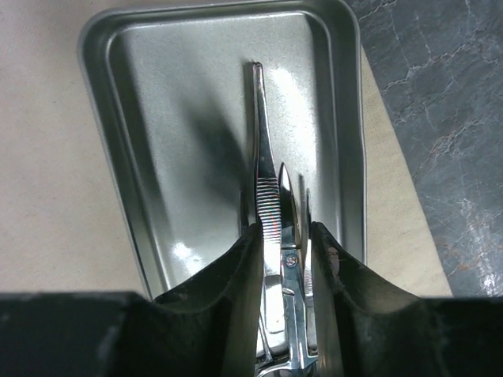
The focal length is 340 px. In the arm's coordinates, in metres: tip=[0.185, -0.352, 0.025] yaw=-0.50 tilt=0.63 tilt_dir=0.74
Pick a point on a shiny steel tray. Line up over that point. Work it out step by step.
Shiny steel tray: at (168, 56)
Where the gripper would land: (282, 223)
Offset right in the picture ≈ -0.043 m
Offset up in the picture ≈ 0.072 m
Picture right, in the arm's axes = (cos(yaw), sin(yaw)) = (cos(-0.50), sin(-0.50)) = (0.878, -0.479)
Picture up, in the arm's axes = (-sin(yaw), cos(yaw)) = (0.479, 0.878)
Move = offset right × picture right + offset up × picture up = -0.043 × (0.878, -0.479) + 0.072 × (0.479, 0.878) = (-0.003, 0.084) m
Target = tip + move = (0.185, -0.352) + (-0.003, 0.084) = (0.182, -0.268) m
Distance to move = √((-0.003)² + 0.084²) = 0.084 m
Already lined up (within 0.02 m)? 0.084 ≥ 0.02, so no
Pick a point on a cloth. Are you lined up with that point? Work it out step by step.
Cloth: at (39, 239)
Where the gripper would land: (282, 223)
Offset right in the picture ≈ -0.100 m
Offset up in the picture ≈ 0.004 m
Picture right, in the arm's axes = (cos(yaw), sin(yaw)) = (cos(-0.50), sin(-0.50)) = (0.878, -0.479)
Picture up, in the arm's axes = (-sin(yaw), cos(yaw)) = (0.479, 0.878)
Move = offset right × picture right + offset up × picture up = -0.100 × (0.878, -0.479) + 0.004 × (0.479, 0.878) = (-0.086, 0.051) m
Target = tip + move = (0.185, -0.352) + (-0.086, 0.051) = (0.099, -0.301) m
Distance to move = √((-0.086)² + 0.051²) = 0.100 m
Lined up (within 0.02 m)? 0.100 ≥ 0.02, so no
